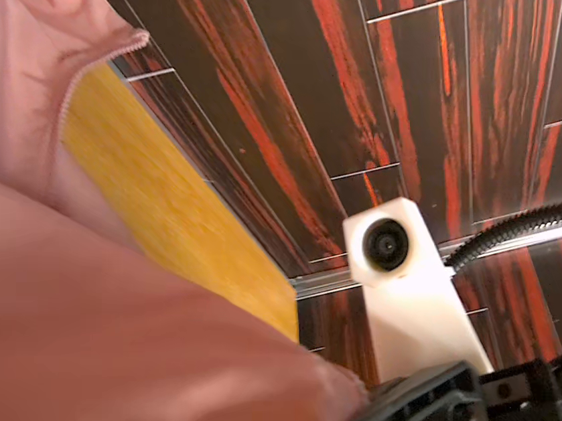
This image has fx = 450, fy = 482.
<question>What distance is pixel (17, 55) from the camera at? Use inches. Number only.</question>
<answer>13.4</answer>
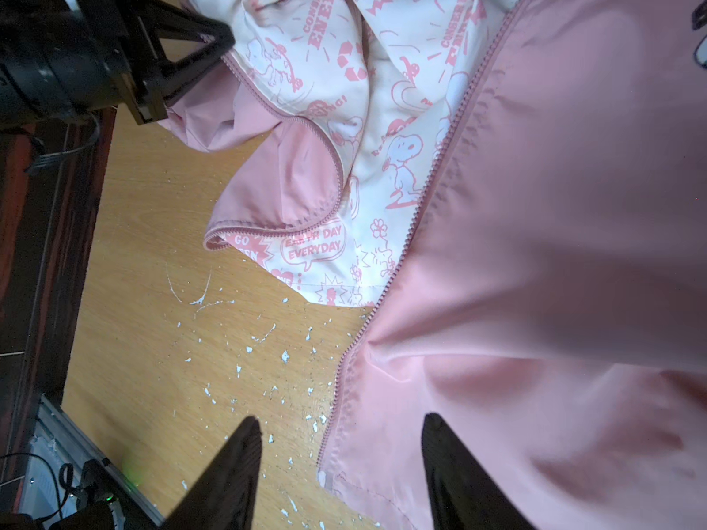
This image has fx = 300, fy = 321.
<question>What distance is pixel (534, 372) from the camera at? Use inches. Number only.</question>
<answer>6.5</answer>
